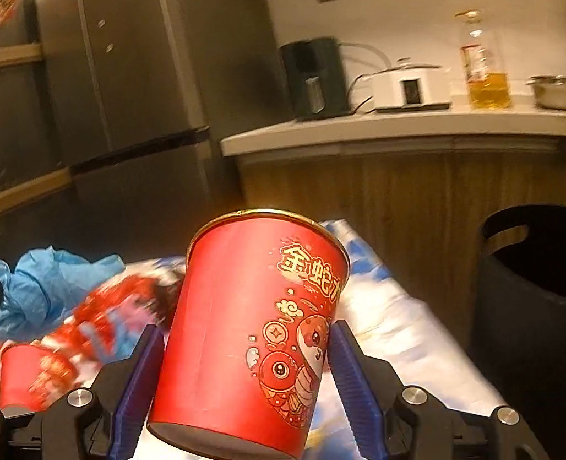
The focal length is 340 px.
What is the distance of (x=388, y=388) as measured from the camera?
7.8 cm

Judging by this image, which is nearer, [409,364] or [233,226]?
[233,226]

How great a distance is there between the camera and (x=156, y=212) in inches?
40.91

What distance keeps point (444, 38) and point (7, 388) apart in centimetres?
149.3

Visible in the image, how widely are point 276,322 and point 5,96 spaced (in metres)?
1.527

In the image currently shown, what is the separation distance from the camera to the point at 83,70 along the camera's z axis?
0.940m

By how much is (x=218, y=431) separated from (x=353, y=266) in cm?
36.9

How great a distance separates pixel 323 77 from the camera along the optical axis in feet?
3.598

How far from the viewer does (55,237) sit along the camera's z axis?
1.214 m

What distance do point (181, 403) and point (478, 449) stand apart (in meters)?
0.080

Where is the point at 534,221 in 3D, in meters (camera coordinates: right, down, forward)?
(0.303, -0.015, 0.326)

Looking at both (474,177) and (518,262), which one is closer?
(518,262)

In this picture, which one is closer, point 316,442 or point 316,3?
point 316,442

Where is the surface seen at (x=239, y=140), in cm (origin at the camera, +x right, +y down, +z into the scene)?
(-12.1, -26.1, 95.8)

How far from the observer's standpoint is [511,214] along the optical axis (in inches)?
12.90

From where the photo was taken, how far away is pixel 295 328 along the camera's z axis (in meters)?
0.103

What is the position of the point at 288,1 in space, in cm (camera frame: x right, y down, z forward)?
(5.1, -99.1, 123.8)

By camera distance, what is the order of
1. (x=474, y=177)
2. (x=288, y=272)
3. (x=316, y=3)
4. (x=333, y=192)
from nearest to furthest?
(x=288, y=272)
(x=474, y=177)
(x=333, y=192)
(x=316, y=3)

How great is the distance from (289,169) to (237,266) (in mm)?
854

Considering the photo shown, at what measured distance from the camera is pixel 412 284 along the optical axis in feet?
2.994

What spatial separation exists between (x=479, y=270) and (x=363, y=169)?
624 millimetres

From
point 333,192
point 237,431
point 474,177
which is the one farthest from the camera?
point 333,192

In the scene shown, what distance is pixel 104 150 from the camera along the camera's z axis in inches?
40.80
